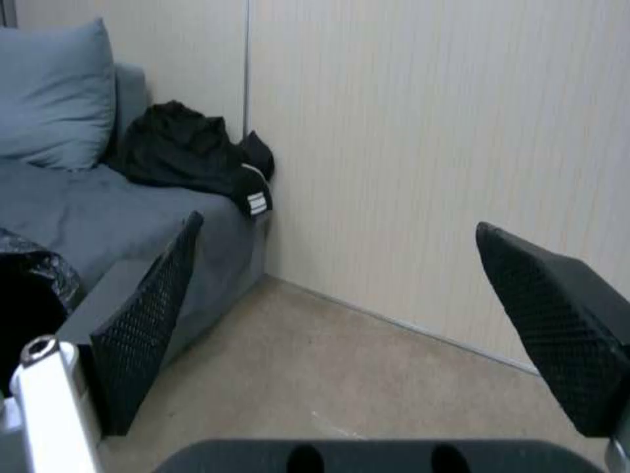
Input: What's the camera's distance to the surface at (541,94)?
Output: Roughly 79.6 cm.
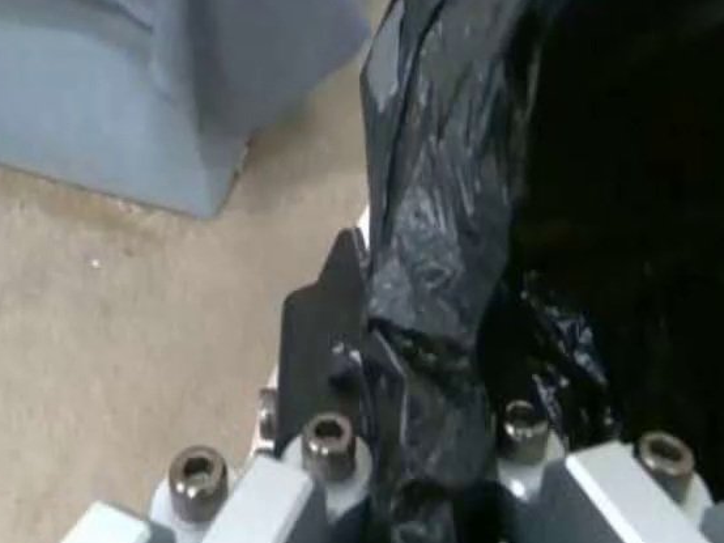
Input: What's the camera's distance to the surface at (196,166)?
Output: Roughly 51.3 cm.
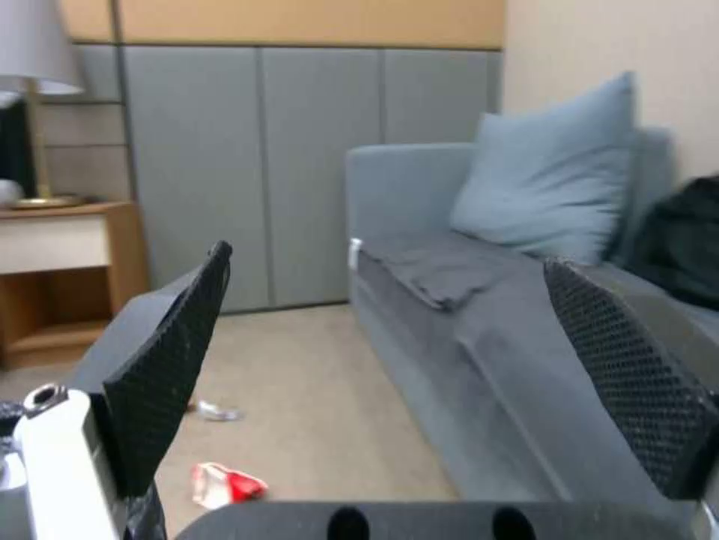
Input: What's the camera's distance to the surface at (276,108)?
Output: Roughly 162.6 cm.
